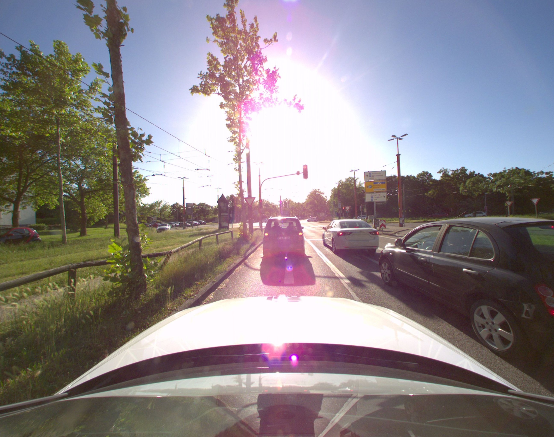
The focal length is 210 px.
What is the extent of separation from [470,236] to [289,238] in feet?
19.0

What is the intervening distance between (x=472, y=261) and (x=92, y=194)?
42.5m

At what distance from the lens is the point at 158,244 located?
12.7 m

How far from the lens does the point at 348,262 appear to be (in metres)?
7.14

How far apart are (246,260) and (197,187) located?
705 inches

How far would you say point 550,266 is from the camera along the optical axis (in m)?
2.09

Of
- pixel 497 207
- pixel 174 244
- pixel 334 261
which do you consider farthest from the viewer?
pixel 497 207

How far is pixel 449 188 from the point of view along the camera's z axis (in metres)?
61.5

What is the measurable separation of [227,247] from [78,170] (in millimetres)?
32340

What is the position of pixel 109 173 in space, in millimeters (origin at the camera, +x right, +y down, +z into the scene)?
(-19815, -5032, 23933)

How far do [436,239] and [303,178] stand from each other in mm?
14190

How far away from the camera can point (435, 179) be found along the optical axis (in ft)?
215

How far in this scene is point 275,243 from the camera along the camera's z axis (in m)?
8.12

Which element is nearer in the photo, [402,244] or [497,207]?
[402,244]

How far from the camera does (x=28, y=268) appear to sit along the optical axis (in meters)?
6.62

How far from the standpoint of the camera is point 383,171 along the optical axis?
21916 millimetres

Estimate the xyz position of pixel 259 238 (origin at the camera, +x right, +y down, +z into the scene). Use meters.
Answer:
(-1.41, 1.41, 13.79)

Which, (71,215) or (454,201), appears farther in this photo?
(454,201)

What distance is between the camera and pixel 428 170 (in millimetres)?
65617

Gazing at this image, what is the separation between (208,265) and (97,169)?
2377cm

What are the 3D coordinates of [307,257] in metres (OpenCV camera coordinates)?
(1.03, 1.54, 8.01)

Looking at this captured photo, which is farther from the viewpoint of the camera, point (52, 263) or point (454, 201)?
point (454, 201)

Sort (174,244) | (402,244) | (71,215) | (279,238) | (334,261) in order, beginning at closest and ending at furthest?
(402,244) < (334,261) < (279,238) < (174,244) < (71,215)
